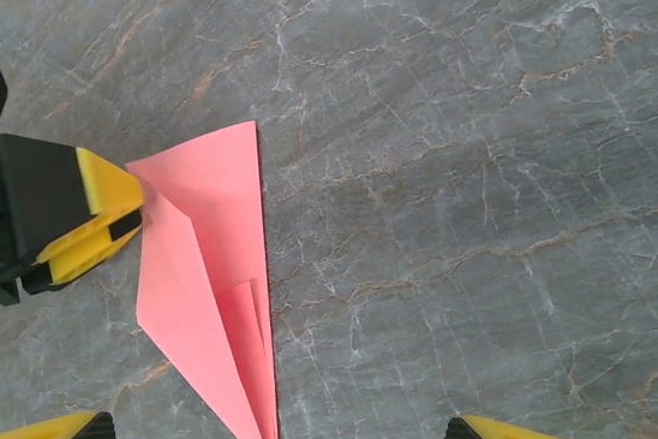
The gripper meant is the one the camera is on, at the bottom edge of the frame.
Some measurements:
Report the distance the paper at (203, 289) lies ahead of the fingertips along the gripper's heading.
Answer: About 16.0 cm.
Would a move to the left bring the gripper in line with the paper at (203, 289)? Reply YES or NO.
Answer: YES.
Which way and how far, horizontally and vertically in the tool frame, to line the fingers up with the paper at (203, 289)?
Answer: 4.2 cm left, 5.8 cm down.
